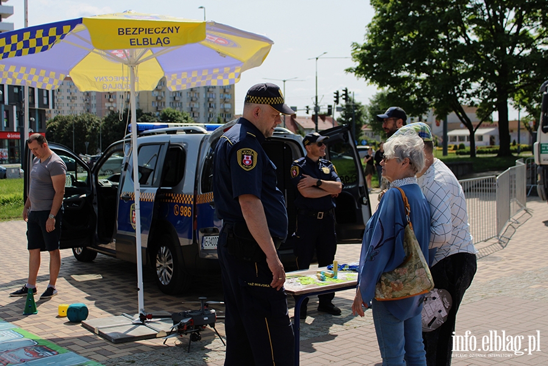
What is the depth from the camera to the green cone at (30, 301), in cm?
613.7
